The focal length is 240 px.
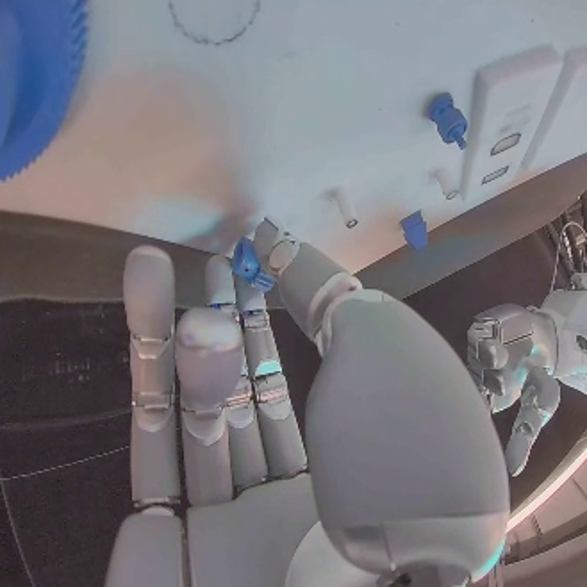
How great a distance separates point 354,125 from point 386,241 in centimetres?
15.2

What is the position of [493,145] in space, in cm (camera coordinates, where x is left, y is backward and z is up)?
(-12.4, -11.2, 8.2)

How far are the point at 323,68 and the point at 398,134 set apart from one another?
57mm

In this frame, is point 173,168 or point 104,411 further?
point 104,411

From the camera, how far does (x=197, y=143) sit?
0.273 feet

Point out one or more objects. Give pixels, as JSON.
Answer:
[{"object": "blue toothed gear", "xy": [4, 70]}]

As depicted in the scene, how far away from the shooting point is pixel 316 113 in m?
0.089

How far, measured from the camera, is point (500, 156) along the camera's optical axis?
4.82 inches

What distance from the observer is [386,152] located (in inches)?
4.72

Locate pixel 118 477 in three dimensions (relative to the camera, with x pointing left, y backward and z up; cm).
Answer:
(44.4, -43.0, -34.3)

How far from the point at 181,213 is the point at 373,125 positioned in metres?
0.098

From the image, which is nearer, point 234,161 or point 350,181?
point 234,161

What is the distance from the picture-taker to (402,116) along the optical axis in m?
0.099

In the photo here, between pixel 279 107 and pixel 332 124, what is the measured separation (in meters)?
0.026

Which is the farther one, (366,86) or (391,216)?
(391,216)

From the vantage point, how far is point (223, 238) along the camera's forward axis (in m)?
0.144

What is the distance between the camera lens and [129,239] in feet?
0.361

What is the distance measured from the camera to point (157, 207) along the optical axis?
0.102 metres
